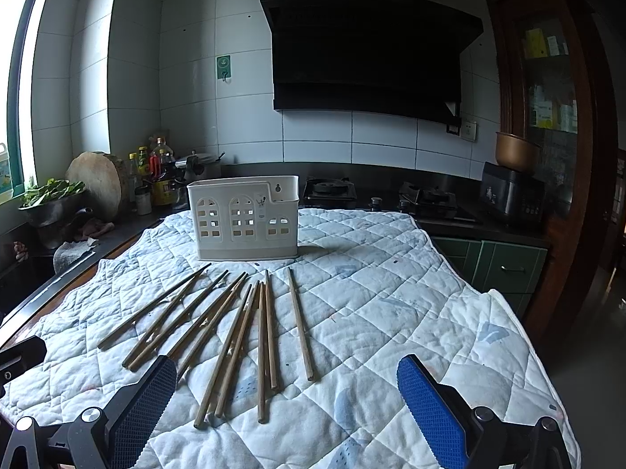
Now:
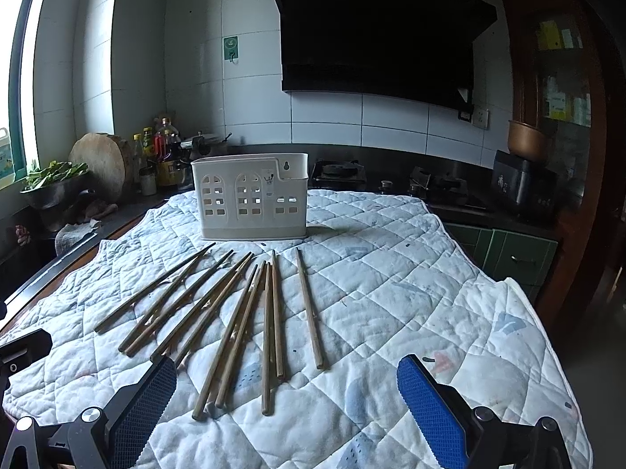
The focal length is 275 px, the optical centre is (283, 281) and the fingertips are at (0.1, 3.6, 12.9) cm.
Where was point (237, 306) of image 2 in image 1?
[233, 324]
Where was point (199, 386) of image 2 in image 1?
[199, 398]
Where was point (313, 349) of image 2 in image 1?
[304, 362]
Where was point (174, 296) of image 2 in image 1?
[173, 315]
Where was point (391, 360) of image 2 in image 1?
[377, 371]
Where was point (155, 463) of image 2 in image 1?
out of view
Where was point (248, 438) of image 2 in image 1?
[245, 444]
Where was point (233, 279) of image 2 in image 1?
[229, 298]
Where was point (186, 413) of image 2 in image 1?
[188, 423]
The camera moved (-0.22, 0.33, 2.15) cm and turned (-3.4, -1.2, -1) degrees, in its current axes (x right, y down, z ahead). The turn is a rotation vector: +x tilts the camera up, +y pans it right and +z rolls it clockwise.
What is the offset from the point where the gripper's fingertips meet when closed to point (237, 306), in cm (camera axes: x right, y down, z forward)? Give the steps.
In image 1: (233, 324)
Lens distortion: small
Without the rotation = (233, 324) rotated by (3.4, 1.2, 1) degrees = (239, 306)
Disparity in x = 239 − 237 = 2 px, too small to triangulate
Estimated depth ≈ 30.3 cm
Right of the camera = (x − centre x) × depth / focal length = (237 − 283) × 30.3 / 275 = -5.1 cm
Down from the camera = (y − centre y) × depth / focal length = (306 − 281) × 30.3 / 275 = 2.8 cm
Offset = (right, down, depth) − fingertips = (-5.1, 2.8, 30.3) − (0.1, 3.6, 12.9) = (-5.2, -0.8, 17.4) cm
Would closing now pinch that exact spot? no
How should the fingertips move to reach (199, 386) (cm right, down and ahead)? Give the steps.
In image 1: (199, 398)
Lens distortion: too large to triangulate
Estimated depth ≈ 21.9 cm
Right of the camera ≈ -7.4 cm
Down from the camera ≈ 9.2 cm
Offset = (right, down, depth) − fingertips = (-7.4, 9.2, 21.9) − (0.1, 3.6, 12.9) = (-7.5, 5.6, 9.0) cm
Would closing now pinch that exact spot? no
